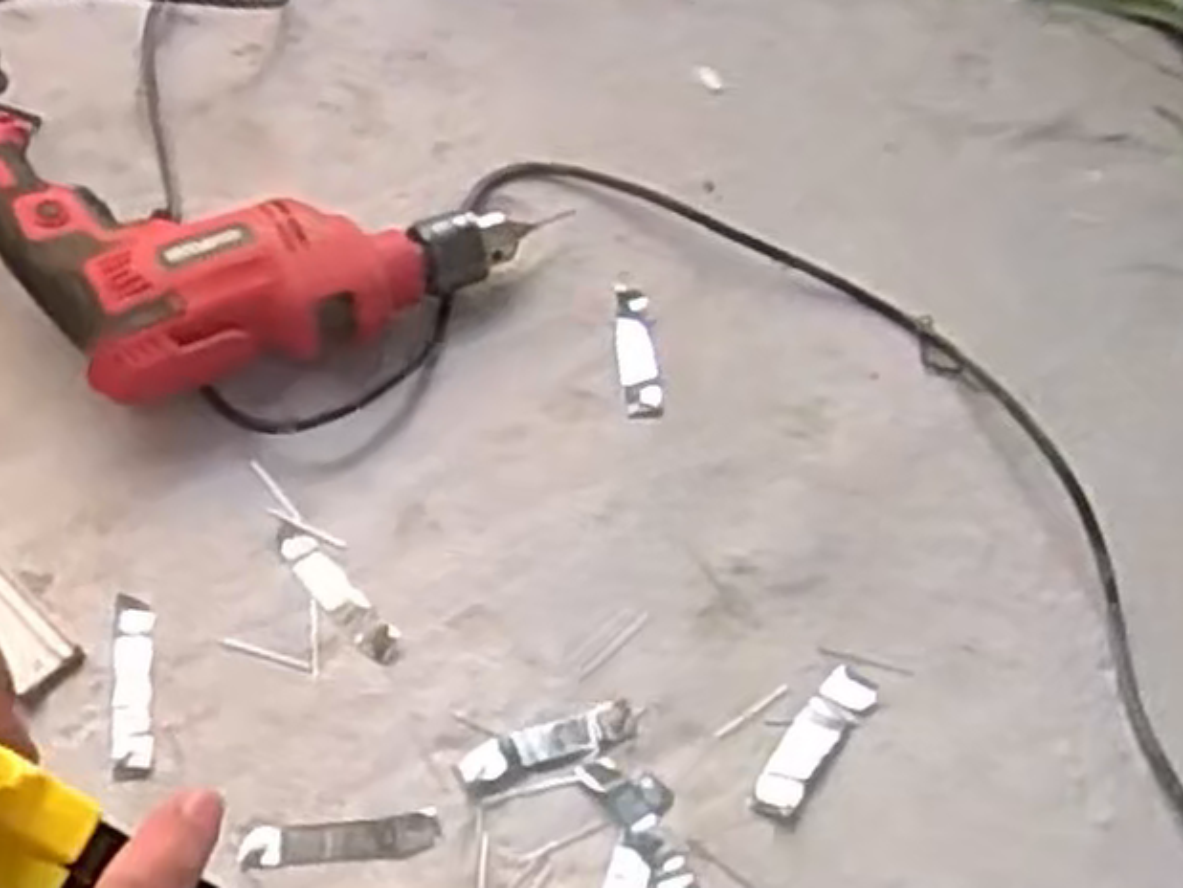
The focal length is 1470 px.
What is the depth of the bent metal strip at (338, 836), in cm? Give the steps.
Endpoints: (237, 852), (441, 831)
Real size: about 8.8 cm
Size in pixels = sqrt((441 - 237)^2 + (852 - 831)^2) = 205 px
Depth = focal length * real size / size in pixels = 1470 * 8.8 / 205 = 63.1 cm
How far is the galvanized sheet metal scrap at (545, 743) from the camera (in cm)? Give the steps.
Endpoints: (457, 779), (634, 710)
Real size: about 8.4 cm
Size in pixels = sqrt((634 - 457)^2 + (779 - 710)^2) = 190 px
Depth = focal length * real size / size in pixels = 1470 * 8.4 / 190 = 65.0 cm
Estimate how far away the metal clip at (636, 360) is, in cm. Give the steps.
Endpoints: (627, 285), (646, 418)
Real size: about 7.1 cm
Size in pixels = sqrt((646 - 627)^2 + (418 - 285)^2) = 134 px
Depth = focal length * real size / size in pixels = 1470 * 7.1 / 134 = 77.9 cm
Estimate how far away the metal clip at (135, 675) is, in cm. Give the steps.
Endpoints: (134, 596), (130, 779)
Real size: about 8.3 cm
Size in pixels = sqrt((134 - 130)^2 + (779 - 596)^2) = 183 px
Depth = focal length * real size / size in pixels = 1470 * 8.3 / 183 = 66.7 cm
